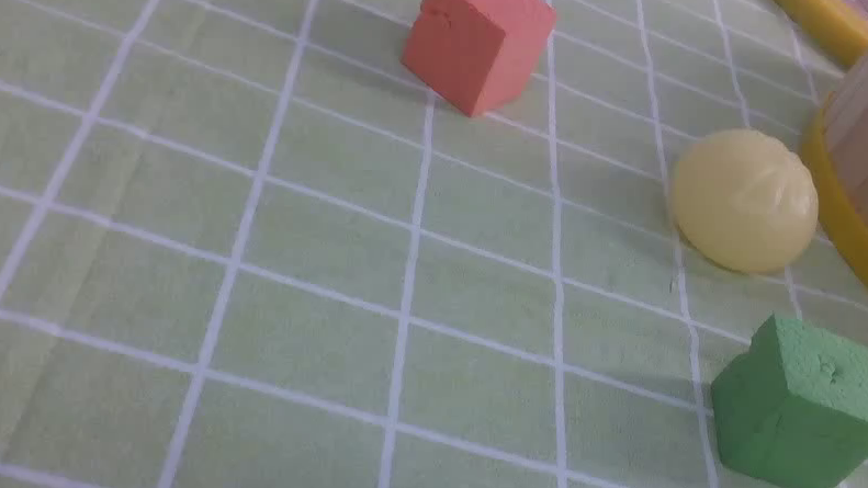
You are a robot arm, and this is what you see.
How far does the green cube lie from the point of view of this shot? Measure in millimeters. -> 271
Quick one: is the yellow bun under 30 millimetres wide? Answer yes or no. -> No
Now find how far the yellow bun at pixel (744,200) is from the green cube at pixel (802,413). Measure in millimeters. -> 97
